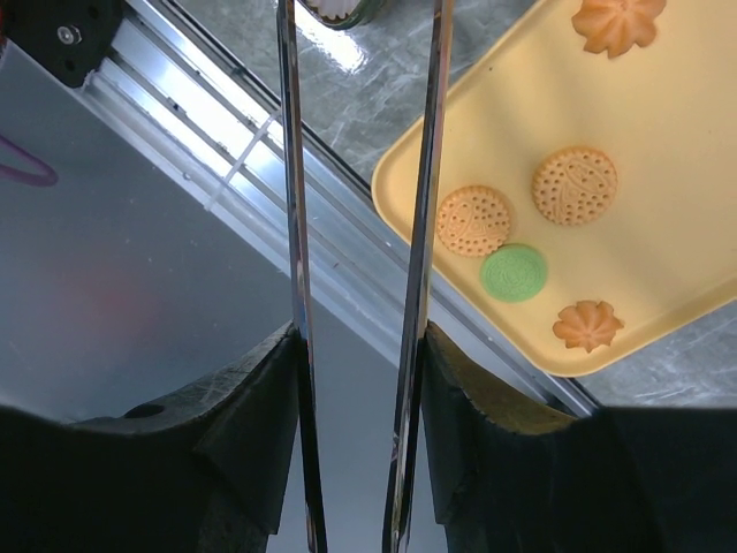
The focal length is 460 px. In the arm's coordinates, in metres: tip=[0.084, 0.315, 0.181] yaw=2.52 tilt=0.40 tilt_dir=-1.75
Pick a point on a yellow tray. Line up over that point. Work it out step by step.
Yellow tray: at (691, 173)
Spot straight below the gripper: (417, 176)
Error right in the image: about 0.161 m
Error up in the image: about 0.009 m
Image right, in the arm's axes = (cos(yaw), sin(yaw)) = (cos(2.52), sin(2.52)) = (-0.813, 0.582)
Image up, in the arm's axes = (-sin(yaw), cos(yaw)) = (-0.582, -0.813)
Move = error right * image right + error up * image up = 0.161 * (-0.813, 0.582) + 0.009 * (-0.582, -0.813) = (-0.136, 0.086) m
New position = tip + move = (0.084, 0.315) + (-0.136, 0.086) = (-0.052, 0.401) m
Distance to move = sqrt((-0.136)^2 + 0.086^2) = 0.161 m
Already lined up (within 0.02 m)? 0.161 >= 0.02, so no
